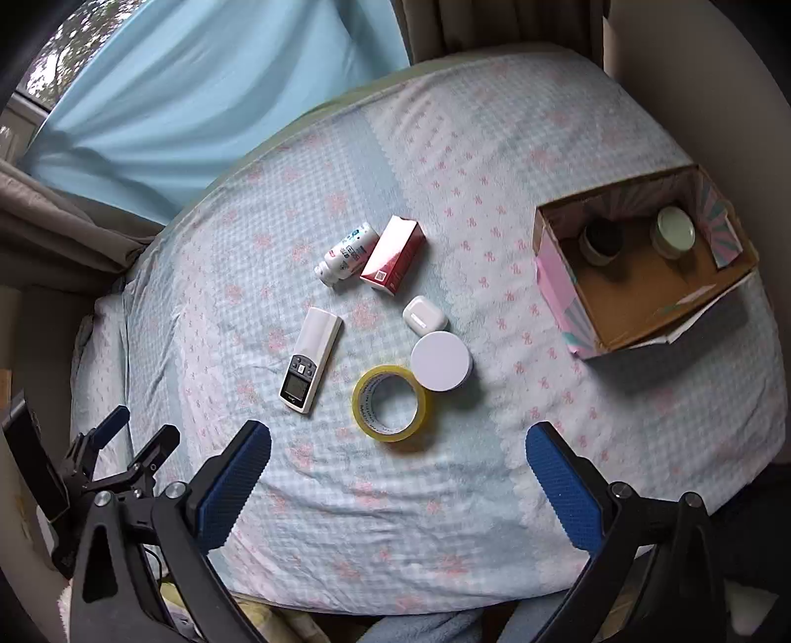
Is the white bottle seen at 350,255 too wide for the fingers, given they open to 100 millimeters? True or false?
=> False
Hey, how would you shift the white bottle seen at 350,255 so it ends up where the red carton seen at 402,237 is? Use the camera's left/right, up/down and forward/back.
=> 74 millimeters to the right; 20 millimeters up; 19 millimeters back
Quick check: is the red carton seen at 402,237 narrow enough for fingers that open to 40 millimeters? True or false?
=> False
What should the robot do to move the white remote seen at 320,327 to where the red carton seen at 402,237 is? Give the distances along the camera's left/right, up/down and forward/back.
=> 121 millimeters to the right; 121 millimeters up; 39 millimeters back
